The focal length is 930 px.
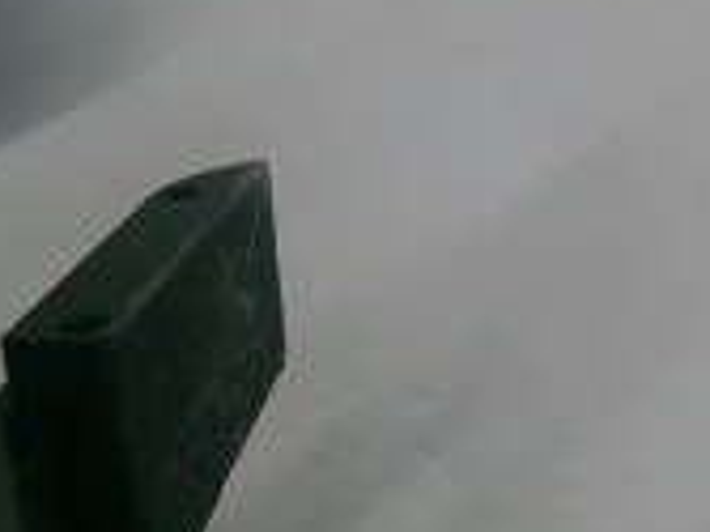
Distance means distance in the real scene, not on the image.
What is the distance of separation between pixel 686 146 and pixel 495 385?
6.2 cm

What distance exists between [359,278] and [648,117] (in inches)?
2.58

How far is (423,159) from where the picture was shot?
170 mm

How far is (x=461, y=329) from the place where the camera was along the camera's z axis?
15.7 cm

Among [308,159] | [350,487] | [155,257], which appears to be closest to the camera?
[155,257]

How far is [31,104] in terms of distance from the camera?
0.569 ft

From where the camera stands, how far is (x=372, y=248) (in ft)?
0.535

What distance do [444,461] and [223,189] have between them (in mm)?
67

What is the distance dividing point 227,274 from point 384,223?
0.070m

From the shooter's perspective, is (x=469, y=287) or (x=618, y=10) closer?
(x=469, y=287)

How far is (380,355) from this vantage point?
156 mm

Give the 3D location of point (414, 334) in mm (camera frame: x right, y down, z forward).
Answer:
(10, 11, 157)

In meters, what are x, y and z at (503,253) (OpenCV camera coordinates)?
(0.027, -0.002, 0.163)

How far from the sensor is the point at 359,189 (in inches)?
6.59

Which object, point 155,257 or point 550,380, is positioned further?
point 550,380

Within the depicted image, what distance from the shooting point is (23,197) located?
0.546 feet

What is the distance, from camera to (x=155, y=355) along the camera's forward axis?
0.082 metres

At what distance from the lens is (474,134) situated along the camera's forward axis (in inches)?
6.77

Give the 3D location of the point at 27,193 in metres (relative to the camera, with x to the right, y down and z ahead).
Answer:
(-0.053, -0.012, 0.167)

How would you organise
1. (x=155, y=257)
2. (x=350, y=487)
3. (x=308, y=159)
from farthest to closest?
(x=308, y=159), (x=350, y=487), (x=155, y=257)

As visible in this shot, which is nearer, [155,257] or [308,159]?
[155,257]

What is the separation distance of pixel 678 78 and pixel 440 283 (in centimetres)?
6.7

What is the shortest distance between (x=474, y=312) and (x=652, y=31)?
0.239 ft
